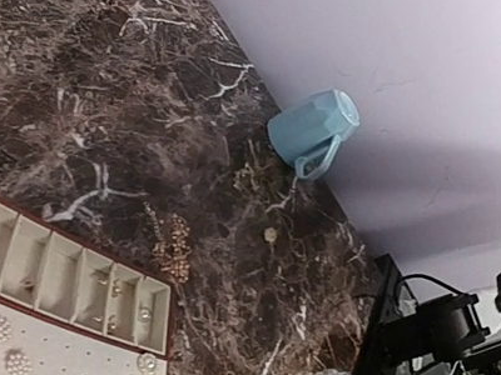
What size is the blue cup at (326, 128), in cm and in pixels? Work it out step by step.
Actual span ≈ 12.3 cm
Edges: (280, 156), (356, 111)
Span in the image = sqrt((356 - 280)^2 + (156 - 111)^2) = 88 px
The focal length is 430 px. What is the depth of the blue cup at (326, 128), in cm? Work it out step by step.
Distance = focal length * actual span / span in the image = 430 * 12.3 / 88 = 60.1 cm
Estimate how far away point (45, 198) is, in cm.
27.0
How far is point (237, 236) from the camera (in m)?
0.437
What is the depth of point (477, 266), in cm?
72.5
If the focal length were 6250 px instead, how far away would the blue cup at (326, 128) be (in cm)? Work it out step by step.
Distance = focal length * actual span / span in the image = 6250 * 12.3 / 88 = 873.6 cm
